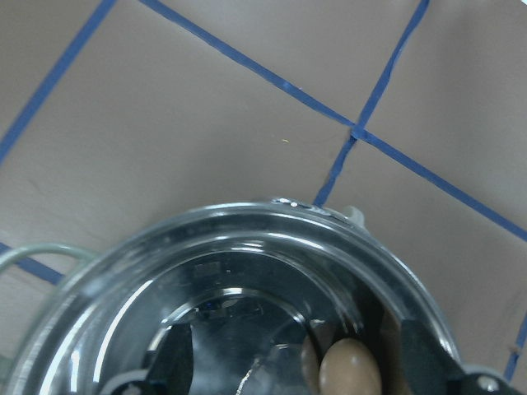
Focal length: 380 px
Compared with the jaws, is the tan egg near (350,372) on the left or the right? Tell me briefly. Easy: right.
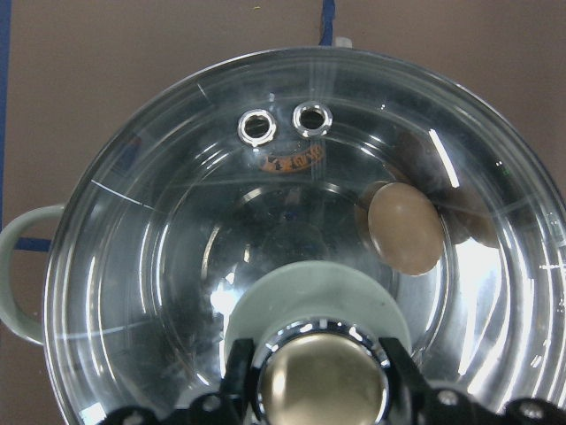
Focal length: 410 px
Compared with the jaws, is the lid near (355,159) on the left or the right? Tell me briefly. Easy: right.
